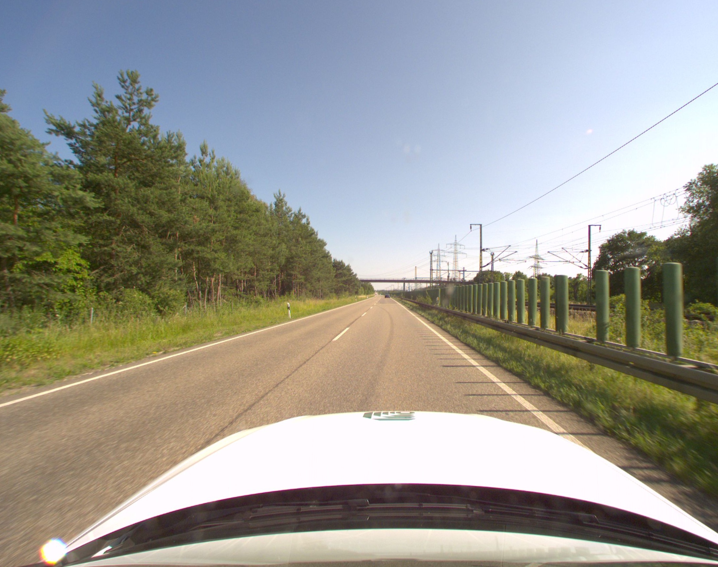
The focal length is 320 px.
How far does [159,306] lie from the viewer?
1469 cm

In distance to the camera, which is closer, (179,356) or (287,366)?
(287,366)

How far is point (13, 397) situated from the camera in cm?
533

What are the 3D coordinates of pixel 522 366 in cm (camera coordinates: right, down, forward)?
(310, 156, 571)

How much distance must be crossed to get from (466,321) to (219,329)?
11.1 metres

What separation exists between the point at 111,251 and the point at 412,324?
44.8 ft

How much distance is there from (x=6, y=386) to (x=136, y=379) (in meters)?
2.09

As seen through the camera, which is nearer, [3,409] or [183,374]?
[3,409]

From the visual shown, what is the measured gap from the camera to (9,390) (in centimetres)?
610

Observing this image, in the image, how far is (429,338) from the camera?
10.6 meters

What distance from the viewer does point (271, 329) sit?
1474 centimetres

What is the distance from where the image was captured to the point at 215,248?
67.1 ft

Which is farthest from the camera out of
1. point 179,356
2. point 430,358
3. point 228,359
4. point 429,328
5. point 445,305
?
point 445,305

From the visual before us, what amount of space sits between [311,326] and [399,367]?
951 cm

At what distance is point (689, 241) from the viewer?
127ft

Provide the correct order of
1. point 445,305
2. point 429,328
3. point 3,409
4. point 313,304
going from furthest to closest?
point 313,304 → point 445,305 → point 429,328 → point 3,409

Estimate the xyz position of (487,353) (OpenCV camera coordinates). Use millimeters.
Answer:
(3114, 1674, 7313)

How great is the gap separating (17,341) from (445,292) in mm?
17802

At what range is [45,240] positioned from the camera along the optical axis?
464 inches

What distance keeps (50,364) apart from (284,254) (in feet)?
87.7

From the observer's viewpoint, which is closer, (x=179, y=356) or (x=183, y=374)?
(x=183, y=374)

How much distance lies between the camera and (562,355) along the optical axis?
615 cm

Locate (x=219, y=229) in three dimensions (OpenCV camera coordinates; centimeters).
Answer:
(-904, -351, 2176)
